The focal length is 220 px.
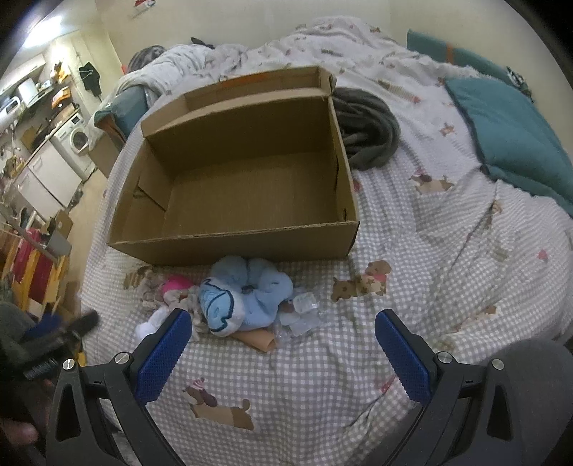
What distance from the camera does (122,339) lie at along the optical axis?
205 millimetres

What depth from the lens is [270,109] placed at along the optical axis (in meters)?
0.247

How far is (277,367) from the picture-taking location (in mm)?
180

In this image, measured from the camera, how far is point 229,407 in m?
0.172

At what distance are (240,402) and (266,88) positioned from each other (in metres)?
0.506

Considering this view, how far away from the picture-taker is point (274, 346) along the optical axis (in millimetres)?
199

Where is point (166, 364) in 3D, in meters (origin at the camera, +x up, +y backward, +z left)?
(-0.049, -0.074, 0.050)

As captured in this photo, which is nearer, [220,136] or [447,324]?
[447,324]

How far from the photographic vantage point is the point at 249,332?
208 millimetres

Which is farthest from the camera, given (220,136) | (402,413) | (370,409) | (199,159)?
(199,159)

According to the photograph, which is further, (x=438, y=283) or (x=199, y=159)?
(x=199, y=159)

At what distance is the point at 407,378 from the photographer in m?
0.067

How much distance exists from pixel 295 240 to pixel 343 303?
0.272 feet

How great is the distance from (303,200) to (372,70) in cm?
67.8

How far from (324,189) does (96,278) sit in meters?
0.437

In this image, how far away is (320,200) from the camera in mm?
291

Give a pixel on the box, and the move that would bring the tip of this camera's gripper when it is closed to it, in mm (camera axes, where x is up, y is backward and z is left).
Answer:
(229, 247), offset (37, -88, 56)

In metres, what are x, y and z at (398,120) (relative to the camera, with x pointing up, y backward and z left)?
(0.262, -0.354, -0.234)
